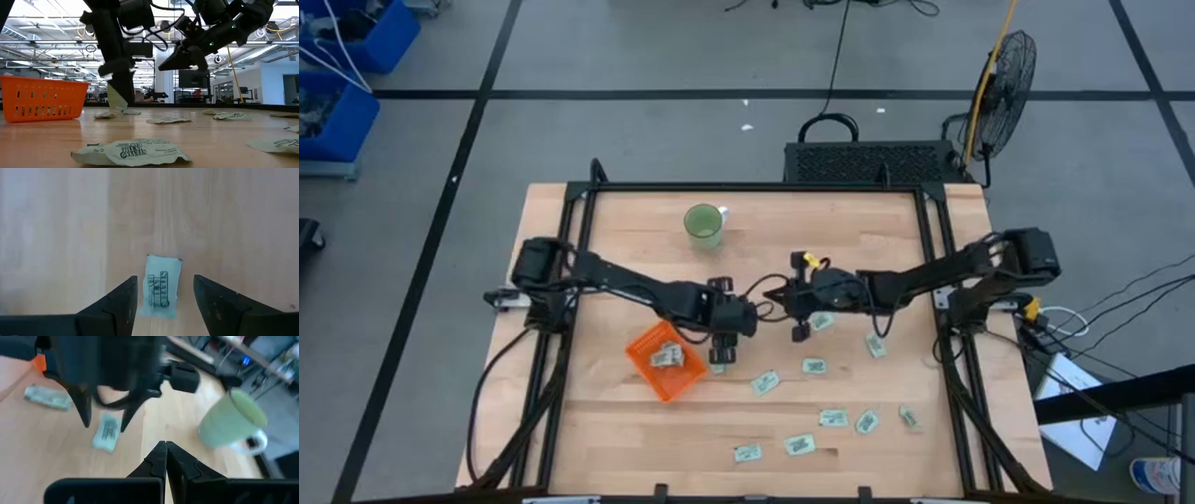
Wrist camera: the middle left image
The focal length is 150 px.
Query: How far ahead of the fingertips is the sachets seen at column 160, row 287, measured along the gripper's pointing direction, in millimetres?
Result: 15
